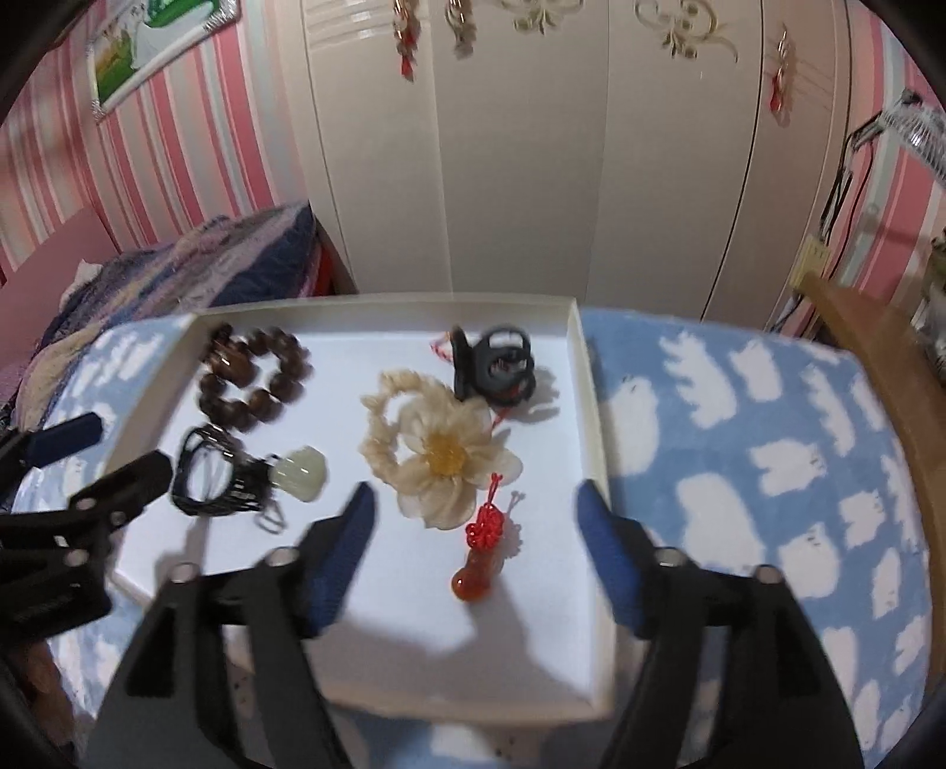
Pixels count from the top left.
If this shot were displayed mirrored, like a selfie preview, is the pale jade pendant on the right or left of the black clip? right
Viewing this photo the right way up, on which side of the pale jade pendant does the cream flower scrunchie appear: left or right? right
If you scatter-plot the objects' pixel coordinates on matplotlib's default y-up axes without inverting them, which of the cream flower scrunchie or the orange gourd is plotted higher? the orange gourd
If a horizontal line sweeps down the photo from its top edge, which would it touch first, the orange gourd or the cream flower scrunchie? the cream flower scrunchie
